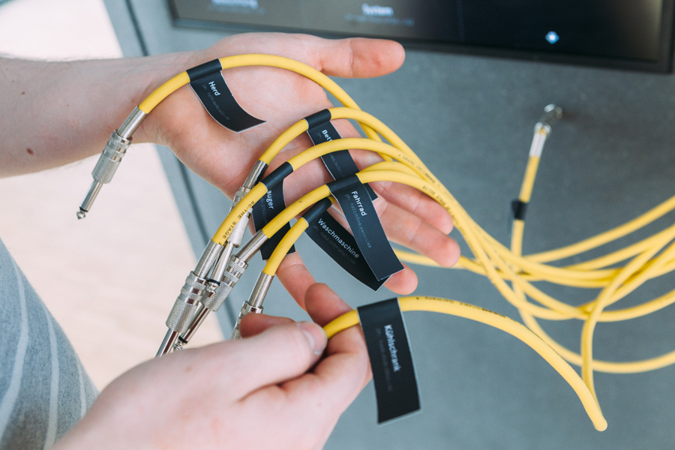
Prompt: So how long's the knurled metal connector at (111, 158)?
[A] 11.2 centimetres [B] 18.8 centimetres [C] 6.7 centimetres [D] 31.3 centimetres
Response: [C] 6.7 centimetres

